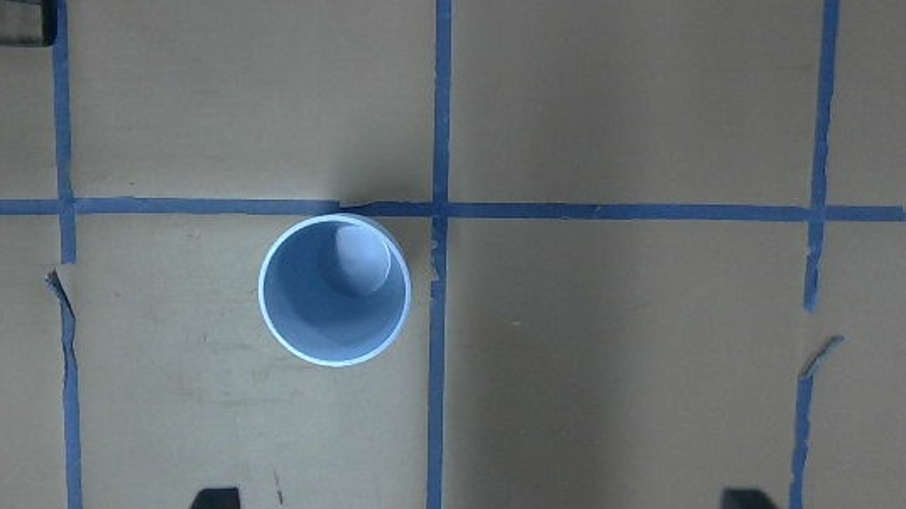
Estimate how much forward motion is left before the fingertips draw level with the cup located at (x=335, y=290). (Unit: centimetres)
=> The cup located at (x=335, y=290) is 34.8 cm ahead.
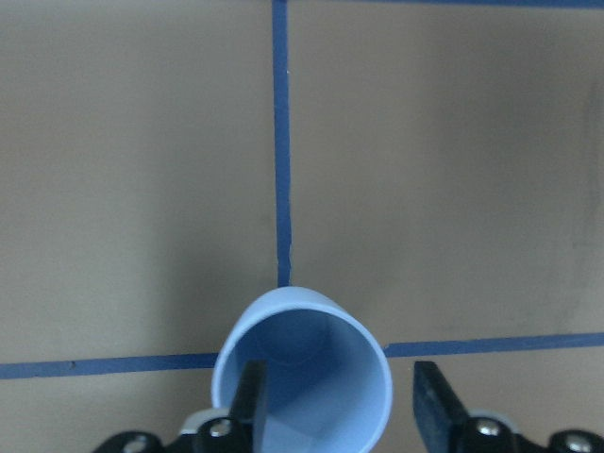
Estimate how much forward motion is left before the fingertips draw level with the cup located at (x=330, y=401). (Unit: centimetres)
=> The cup located at (x=330, y=401) is 7.5 cm ahead.
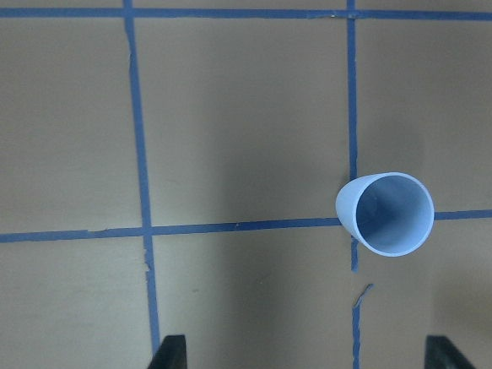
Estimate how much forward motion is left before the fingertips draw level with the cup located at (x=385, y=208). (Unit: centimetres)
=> The cup located at (x=385, y=208) is 31.8 cm ahead.
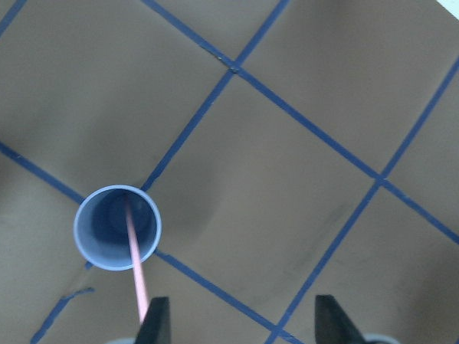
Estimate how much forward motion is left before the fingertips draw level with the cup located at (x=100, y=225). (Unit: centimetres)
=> The cup located at (x=100, y=225) is 24.0 cm ahead.
